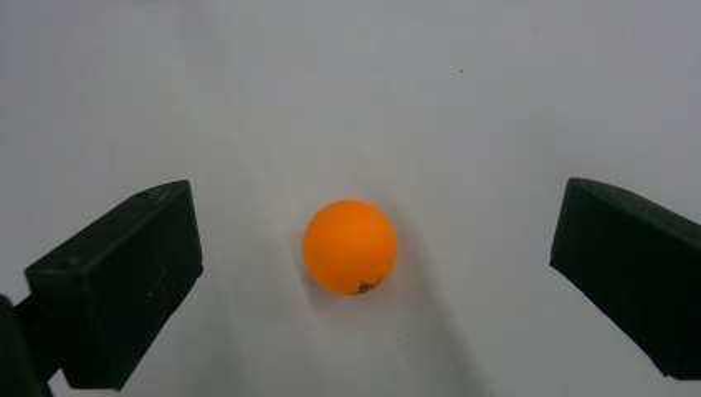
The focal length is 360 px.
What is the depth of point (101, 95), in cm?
21.7
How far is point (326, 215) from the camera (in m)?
0.145
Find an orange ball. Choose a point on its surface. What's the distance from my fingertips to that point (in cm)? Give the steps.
Where the fingertips would meet: pixel (378, 219), depth ≈ 11.2 cm
Orange ball: pixel (349, 245), depth ≈ 14.0 cm
Forward = object depth - fingertip depth = 14.0 - 11.2 = 2.8 cm
Right of the fingertips ≈ -0.9 cm
Down from the fingertips ≈ 1.2 cm
Straight-line distance = sqrt(forward^2 + right^2 + down^2) = sqrt(2.8^2 + (-0.9)^2 + 1.2^2) = 3.2 cm
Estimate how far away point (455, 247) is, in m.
0.173
